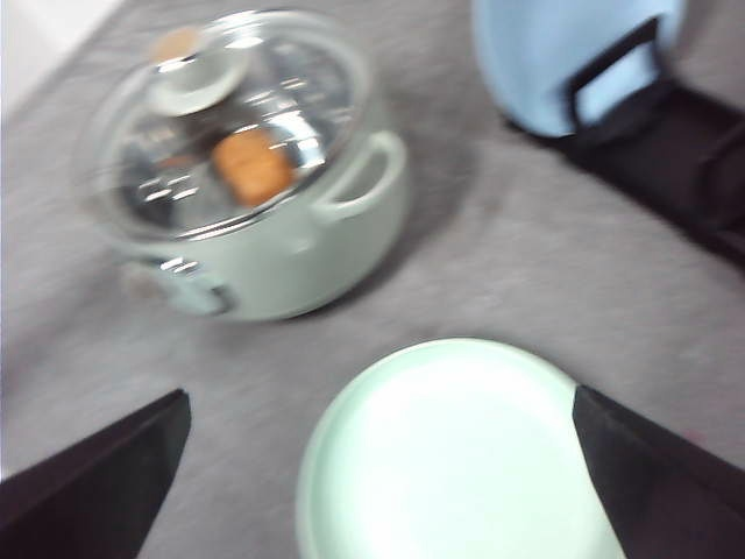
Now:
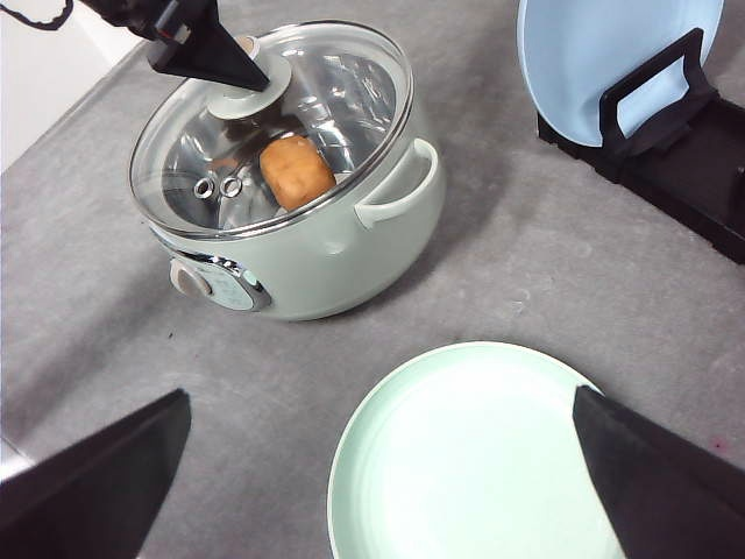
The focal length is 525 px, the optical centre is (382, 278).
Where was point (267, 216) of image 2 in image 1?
[227, 215]
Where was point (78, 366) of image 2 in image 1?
[34, 376]
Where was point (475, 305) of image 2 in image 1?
[446, 300]
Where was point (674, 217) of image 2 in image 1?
[642, 205]
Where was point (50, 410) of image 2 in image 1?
[6, 424]
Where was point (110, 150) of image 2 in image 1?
[61, 147]
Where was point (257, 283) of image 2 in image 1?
[220, 285]
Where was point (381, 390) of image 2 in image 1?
[352, 392]
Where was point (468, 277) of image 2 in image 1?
[439, 272]
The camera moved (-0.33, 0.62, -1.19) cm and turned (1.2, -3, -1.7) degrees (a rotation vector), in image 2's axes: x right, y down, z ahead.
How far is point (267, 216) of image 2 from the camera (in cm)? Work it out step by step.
In image 1: (227, 215)
Lens distortion: small
With the camera's turn undone = (227, 215) rotated by (-1.2, 3, 1.7) degrees = (259, 223)
Disparity in x = 259 − 267 = -8 px, too small to triangulate
Estimated depth ≈ 51.5 cm
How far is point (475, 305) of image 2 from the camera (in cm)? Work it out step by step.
In image 1: (446, 300)
Lens distortion: small
With the camera's turn undone = (446, 300) rotated by (-1.2, 3, 1.7) degrees = (473, 314)
Disparity in y = 314 − 305 = 9 px, too small to triangulate
Estimated depth ≈ 43.0 cm
